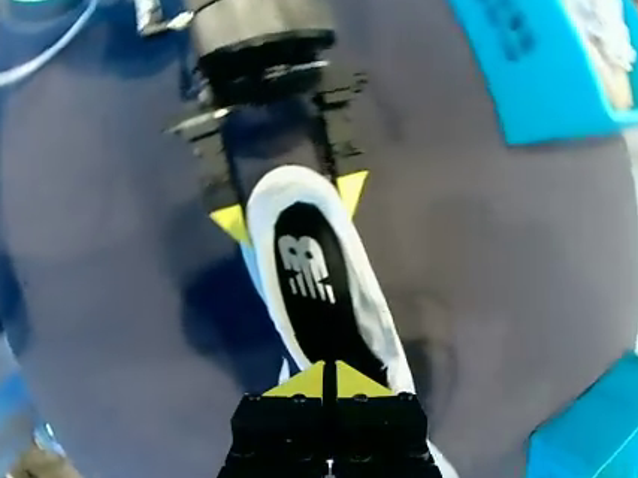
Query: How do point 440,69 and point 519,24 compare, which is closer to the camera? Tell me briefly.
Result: Point 519,24 is the nearer one.
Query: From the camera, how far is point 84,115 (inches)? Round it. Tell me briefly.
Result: I'd say 9 inches.
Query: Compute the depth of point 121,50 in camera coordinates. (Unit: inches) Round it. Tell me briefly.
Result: 9 inches, roughly.
